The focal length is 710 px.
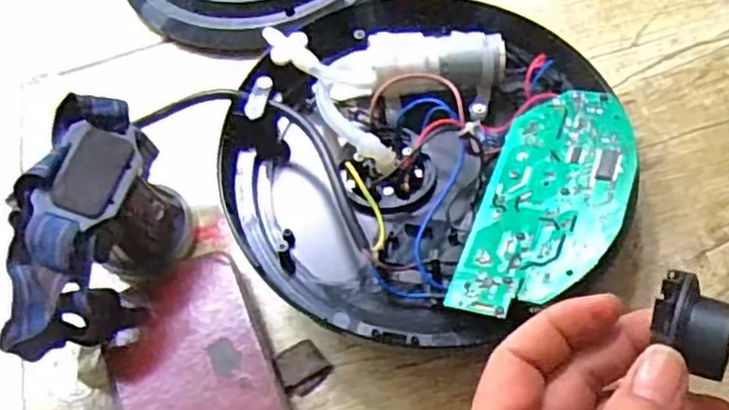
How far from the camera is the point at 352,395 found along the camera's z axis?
0.380 meters

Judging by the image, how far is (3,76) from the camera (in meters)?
1.264

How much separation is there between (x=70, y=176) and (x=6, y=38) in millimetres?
1087

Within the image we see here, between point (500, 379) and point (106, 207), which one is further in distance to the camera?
point (106, 207)

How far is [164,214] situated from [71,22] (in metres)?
1.078

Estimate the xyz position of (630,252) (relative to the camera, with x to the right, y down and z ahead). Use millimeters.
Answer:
(149, 26, 382)

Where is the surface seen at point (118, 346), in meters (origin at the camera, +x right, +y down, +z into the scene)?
(-0.132, 0.077, 0.410)

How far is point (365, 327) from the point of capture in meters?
0.352

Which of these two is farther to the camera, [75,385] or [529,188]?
[75,385]

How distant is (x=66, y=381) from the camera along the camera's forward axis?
1.340ft

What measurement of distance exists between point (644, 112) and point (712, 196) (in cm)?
6.8

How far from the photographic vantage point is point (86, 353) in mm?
409

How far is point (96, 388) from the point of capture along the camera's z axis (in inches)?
15.85

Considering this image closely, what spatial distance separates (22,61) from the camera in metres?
1.287

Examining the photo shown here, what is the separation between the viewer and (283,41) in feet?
1.376

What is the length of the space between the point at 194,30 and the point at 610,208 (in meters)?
0.313

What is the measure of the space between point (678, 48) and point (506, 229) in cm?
19.0

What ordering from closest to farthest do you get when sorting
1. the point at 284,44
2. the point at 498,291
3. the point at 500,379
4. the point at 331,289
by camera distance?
the point at 500,379
the point at 498,291
the point at 331,289
the point at 284,44

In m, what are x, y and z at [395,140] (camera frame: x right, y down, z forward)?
(0.019, -0.037, 0.413)

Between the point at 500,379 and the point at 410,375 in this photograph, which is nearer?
the point at 500,379

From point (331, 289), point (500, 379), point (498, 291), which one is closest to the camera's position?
point (500, 379)

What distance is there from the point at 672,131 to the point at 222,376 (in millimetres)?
292

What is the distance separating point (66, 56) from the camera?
1306 millimetres
